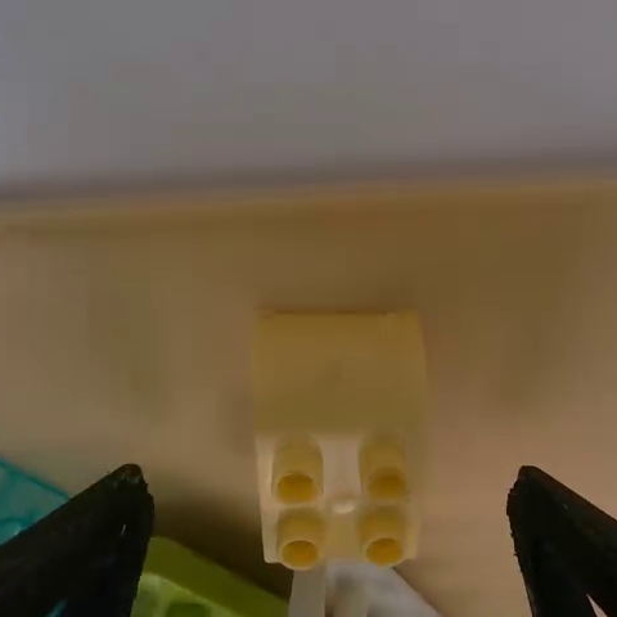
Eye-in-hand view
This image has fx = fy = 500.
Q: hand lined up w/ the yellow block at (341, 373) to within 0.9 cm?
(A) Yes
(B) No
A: B
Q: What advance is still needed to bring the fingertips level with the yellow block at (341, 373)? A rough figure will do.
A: 1 cm
